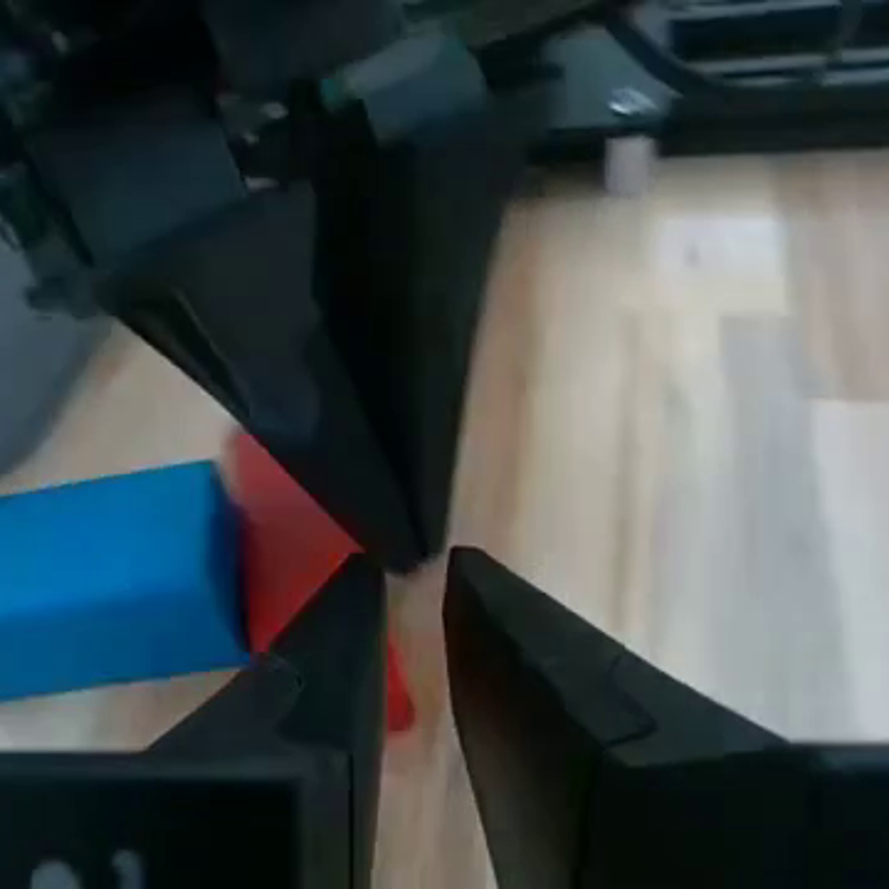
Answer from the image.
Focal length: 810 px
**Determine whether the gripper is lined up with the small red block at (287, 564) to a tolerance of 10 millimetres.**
No.

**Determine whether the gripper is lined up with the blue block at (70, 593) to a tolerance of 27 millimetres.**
No.

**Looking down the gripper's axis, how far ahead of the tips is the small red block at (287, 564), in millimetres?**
Depth-wise, along the approach, the small red block at (287, 564) lies in front of the fingers by 53 millimetres.

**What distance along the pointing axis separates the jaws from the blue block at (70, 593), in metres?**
The gripper's remaining advance to be level with the blue block at (70, 593) is 0.027 metres.

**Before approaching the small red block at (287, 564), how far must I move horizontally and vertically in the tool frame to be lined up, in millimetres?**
The alignment correction needed for the small red block at (287, 564) in the gripper's frame is 22 millimetres left and 26 millimetres down.

